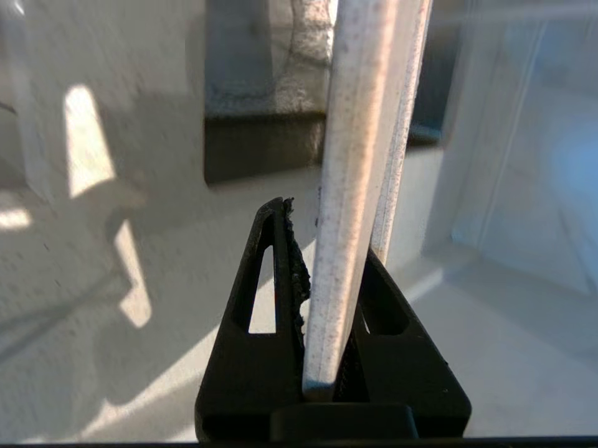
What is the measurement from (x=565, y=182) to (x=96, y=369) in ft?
2.190

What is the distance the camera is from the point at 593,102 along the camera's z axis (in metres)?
0.559

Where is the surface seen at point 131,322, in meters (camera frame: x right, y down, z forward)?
(-0.115, 0.067, 0.264)

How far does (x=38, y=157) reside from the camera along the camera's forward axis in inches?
7.46

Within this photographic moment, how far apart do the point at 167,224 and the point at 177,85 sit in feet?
0.294

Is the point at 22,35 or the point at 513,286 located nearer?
the point at 22,35

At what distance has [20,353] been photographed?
213mm

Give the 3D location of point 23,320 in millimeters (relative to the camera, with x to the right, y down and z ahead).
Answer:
(-153, 54, 210)

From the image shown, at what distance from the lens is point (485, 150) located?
69.2cm

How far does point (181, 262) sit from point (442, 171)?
0.515 metres

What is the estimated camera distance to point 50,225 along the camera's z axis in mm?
205

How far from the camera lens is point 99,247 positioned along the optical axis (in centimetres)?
23.0

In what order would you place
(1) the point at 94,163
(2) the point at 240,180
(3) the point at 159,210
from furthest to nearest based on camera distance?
1. (2) the point at 240,180
2. (3) the point at 159,210
3. (1) the point at 94,163

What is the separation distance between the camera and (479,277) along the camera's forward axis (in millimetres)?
718

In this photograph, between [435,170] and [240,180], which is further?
[435,170]

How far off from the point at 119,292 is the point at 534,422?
0.424 m

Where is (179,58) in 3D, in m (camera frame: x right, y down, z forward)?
(-0.070, -0.096, 0.226)

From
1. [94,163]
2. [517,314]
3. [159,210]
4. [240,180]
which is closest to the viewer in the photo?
[94,163]

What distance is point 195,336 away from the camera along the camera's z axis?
1.039 feet

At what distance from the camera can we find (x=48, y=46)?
0.176 meters

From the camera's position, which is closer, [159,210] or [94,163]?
[94,163]

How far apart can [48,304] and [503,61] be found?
66.4 centimetres

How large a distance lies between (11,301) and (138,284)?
7.5 centimetres
